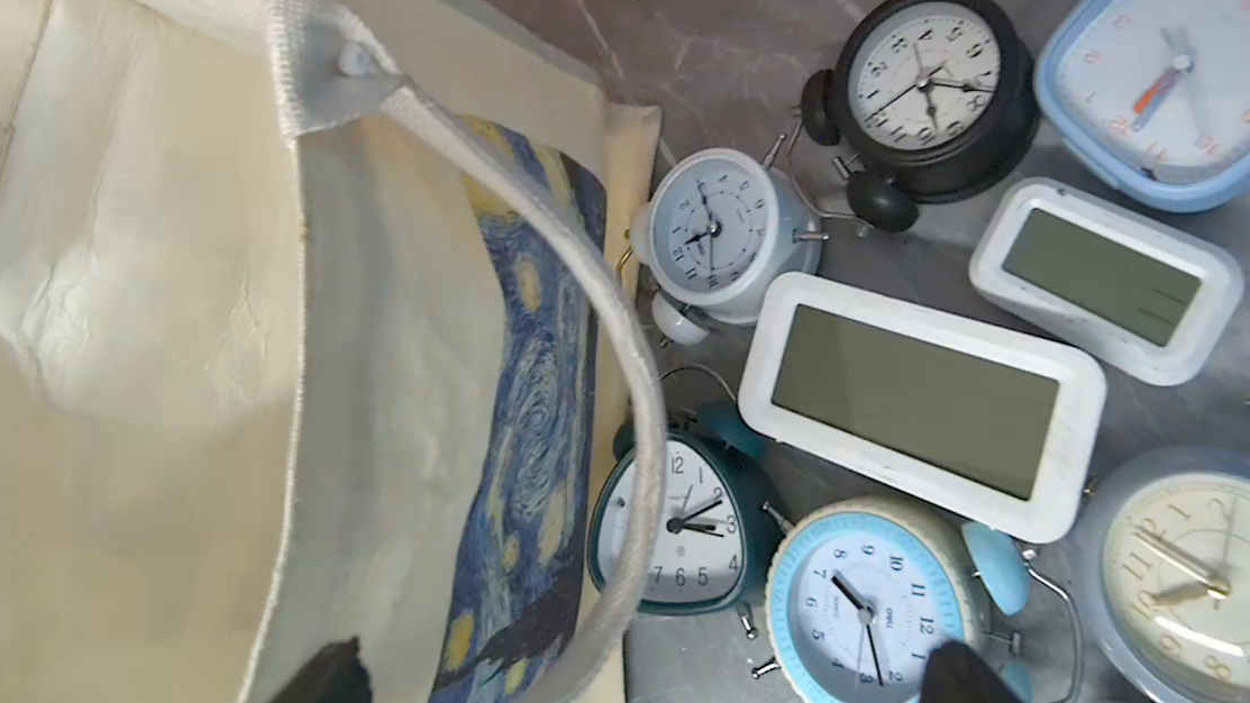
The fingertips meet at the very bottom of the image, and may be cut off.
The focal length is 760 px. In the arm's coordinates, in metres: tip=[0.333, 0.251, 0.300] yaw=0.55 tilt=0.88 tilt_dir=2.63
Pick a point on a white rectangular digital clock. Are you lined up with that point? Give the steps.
White rectangular digital clock: pixel (954, 408)
Spot straight below the gripper: (961, 553)
Gap right in the picture ≈ 0.004 m
Gap up in the picture ≈ 0.052 m
Picture right, in the arm's axes = (cos(yaw), sin(yaw)) = (cos(0.55), sin(0.55)) = (0.853, 0.523)
Picture up, in the arm's axes = (-sin(yaw), cos(yaw)) = (-0.523, 0.853)
Move = gap right * picture right + gap up * picture up = 0.004 * (0.853, 0.523) + 0.052 * (-0.523, 0.853) = (-0.024, 0.046) m
New position = tip + move = (0.333, 0.251) + (-0.024, 0.046) = (0.309, 0.297) m
Distance to move = sqrt((-0.024)^2 + 0.046^2) = 0.052 m
Lined up (within 0.02 m)? 0.052 >= 0.02, so no
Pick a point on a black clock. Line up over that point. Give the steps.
Black clock: pixel (924, 94)
Spot straight below the gripper: (961, 553)
Gap right in the picture ≈ 0.003 m
Gap up in the picture ≈ 0.183 m
Picture right, in the arm's axes = (cos(yaw), sin(yaw)) = (cos(0.55), sin(0.55)) = (0.853, 0.523)
Picture up, in the arm's axes = (-sin(yaw), cos(yaw)) = (-0.523, 0.853)
Move = gap right * picture right + gap up * picture up = 0.003 * (0.853, 0.523) + 0.183 * (-0.523, 0.853) = (-0.093, 0.158) m
New position = tip + move = (0.333, 0.251) + (-0.093, 0.158) = (0.240, 0.409) m
Distance to move = sqrt((-0.093)^2 + 0.158^2) = 0.183 m
Lined up before the move (within 0.02 m)? 0.183 >= 0.02, so no
